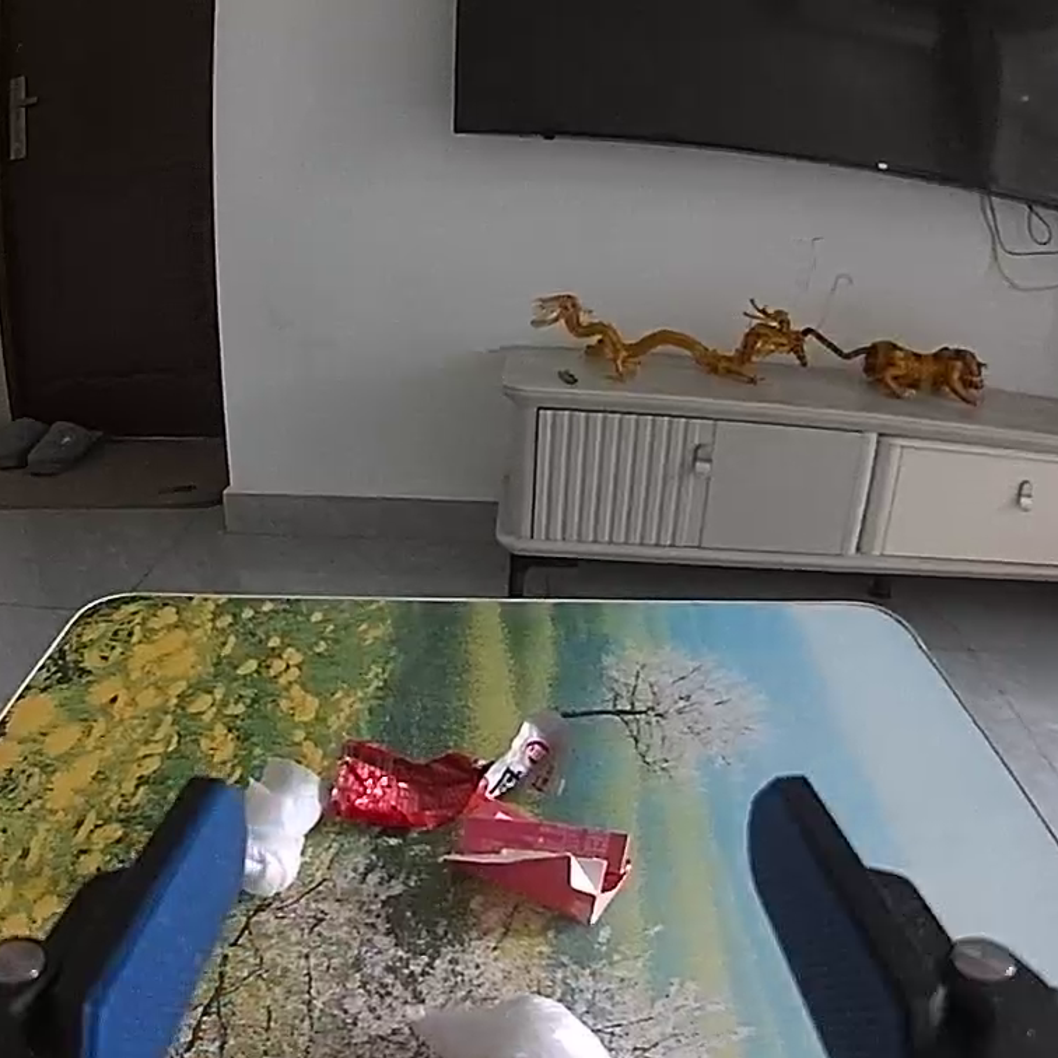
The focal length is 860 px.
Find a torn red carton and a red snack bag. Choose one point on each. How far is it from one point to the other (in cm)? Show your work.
Torn red carton: pixel (561, 869), depth ≈ 32.9 cm
Red snack bag: pixel (398, 792), depth ≈ 39.7 cm
Gap across the image ≈ 7.5 cm
Depth gap = 39.7 − 32.9 = 6.8 cm
Total distance = √(gap across the image² + depth gap²) = √(7.5² + 6.8²) = 10.1 cm
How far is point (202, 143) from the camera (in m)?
1.999
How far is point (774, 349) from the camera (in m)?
1.486
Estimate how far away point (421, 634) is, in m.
0.552
